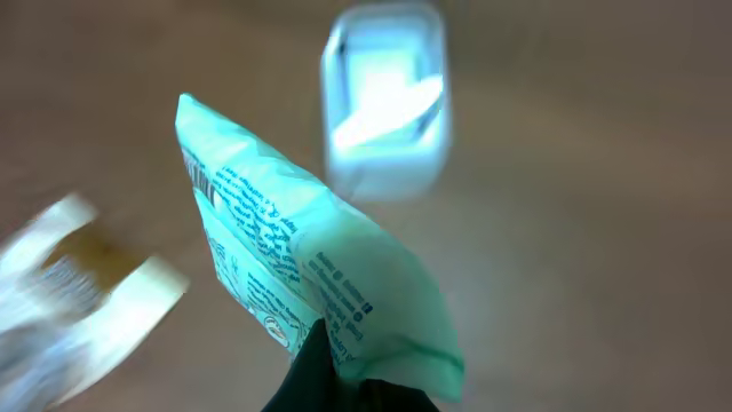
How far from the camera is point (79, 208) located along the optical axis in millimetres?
341

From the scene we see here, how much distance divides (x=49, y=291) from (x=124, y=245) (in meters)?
0.062

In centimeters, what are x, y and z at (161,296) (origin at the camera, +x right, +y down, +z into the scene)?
(-16.8, 7.8, 30.8)

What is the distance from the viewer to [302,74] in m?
0.389

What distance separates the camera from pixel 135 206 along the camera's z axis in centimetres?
34.1

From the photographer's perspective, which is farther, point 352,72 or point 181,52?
point 181,52

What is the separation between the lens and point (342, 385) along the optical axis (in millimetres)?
63

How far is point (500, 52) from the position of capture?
38.7 centimetres

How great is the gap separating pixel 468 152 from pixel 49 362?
1.256 feet

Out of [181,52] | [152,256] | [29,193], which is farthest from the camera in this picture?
[181,52]

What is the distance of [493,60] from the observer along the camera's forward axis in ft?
1.263

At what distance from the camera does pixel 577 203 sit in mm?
337

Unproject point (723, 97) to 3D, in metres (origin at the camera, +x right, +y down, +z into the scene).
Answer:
(0.346, -0.102, 0.353)

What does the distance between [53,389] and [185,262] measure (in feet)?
0.404

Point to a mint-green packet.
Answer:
(309,275)

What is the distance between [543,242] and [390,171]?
150 millimetres

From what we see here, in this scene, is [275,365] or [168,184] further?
[168,184]

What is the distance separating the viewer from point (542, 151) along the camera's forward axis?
35.4cm
